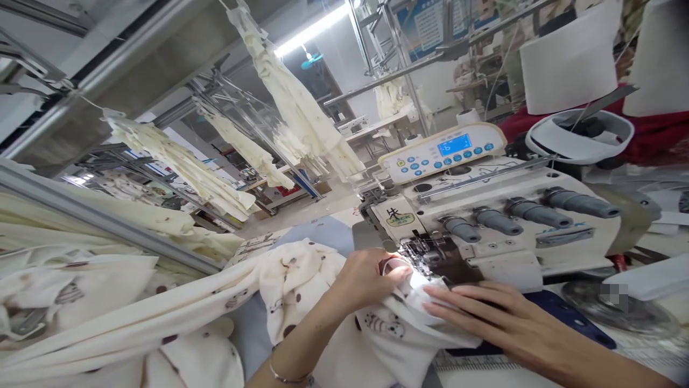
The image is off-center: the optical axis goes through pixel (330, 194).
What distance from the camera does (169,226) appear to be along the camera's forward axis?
64.1cm

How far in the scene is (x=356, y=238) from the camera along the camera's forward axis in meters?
0.358

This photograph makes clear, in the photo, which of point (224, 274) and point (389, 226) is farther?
point (224, 274)

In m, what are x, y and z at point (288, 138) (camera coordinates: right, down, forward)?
(-0.644, -1.146, 2.609)

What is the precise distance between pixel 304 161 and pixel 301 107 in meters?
2.053

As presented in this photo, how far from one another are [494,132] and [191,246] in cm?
102.2

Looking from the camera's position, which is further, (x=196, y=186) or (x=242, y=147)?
(x=242, y=147)

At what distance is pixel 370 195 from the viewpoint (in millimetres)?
198

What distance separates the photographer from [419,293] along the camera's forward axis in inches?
8.18

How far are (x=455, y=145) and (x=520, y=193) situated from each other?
107 millimetres

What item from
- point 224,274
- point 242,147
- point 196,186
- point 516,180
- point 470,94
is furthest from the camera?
point 470,94

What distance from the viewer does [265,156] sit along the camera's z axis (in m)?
1.430

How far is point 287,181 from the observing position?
166.6 centimetres

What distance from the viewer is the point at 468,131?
21.8cm

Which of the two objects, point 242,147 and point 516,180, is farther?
point 242,147

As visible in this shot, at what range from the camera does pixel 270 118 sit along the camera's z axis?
93.32 inches

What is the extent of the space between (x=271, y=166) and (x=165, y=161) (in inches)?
27.45

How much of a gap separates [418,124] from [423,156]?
2.298m

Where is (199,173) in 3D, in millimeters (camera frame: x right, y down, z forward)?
(-839, -182, 1090)

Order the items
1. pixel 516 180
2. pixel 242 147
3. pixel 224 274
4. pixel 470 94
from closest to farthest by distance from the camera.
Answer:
pixel 516 180 → pixel 224 274 → pixel 242 147 → pixel 470 94

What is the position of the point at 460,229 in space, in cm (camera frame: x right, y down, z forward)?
(13.7, 4.9, 17.8)

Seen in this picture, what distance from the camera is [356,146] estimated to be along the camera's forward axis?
228.6 centimetres

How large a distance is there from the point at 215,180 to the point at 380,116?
245.4 cm
